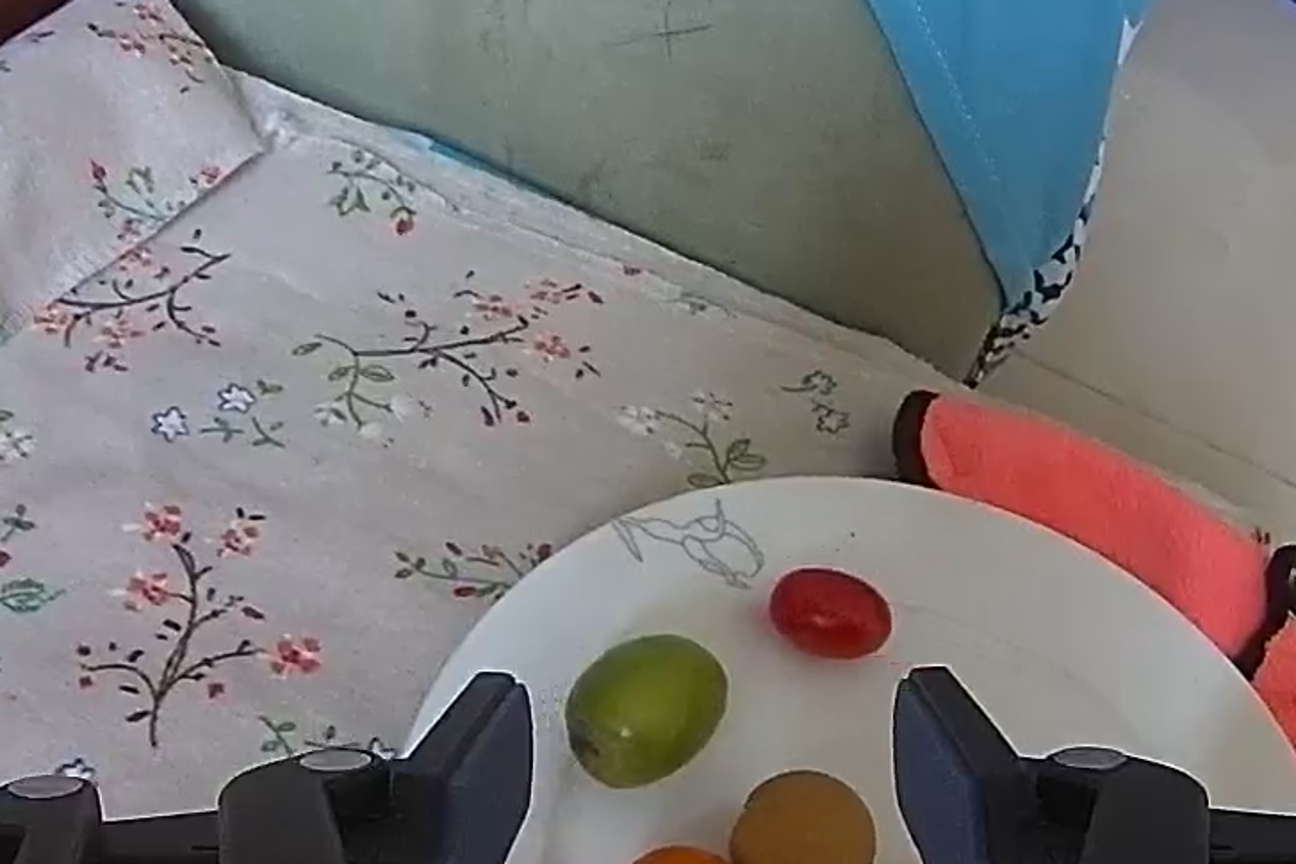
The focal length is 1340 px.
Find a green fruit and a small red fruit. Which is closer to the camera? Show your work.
Green fruit: pixel (644, 708), depth: about 25.5 cm
Small red fruit: pixel (822, 611), depth: about 29.6 cm
Compare the depths: 25.5 < 29.6
Closer to the camera: green fruit
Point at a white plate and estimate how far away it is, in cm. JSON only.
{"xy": [1050, 635], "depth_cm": 31.1}
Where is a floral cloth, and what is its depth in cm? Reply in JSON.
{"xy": [168, 401], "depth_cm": 31.3}
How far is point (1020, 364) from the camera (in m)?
0.942
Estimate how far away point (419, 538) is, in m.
0.303
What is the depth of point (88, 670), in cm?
25.3
